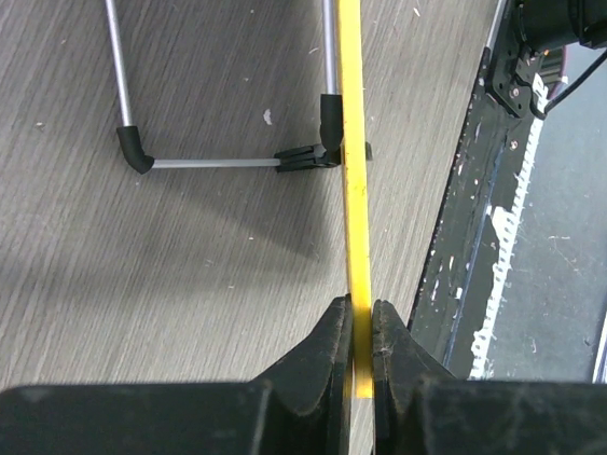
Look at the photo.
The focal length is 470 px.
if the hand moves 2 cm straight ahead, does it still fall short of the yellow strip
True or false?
true

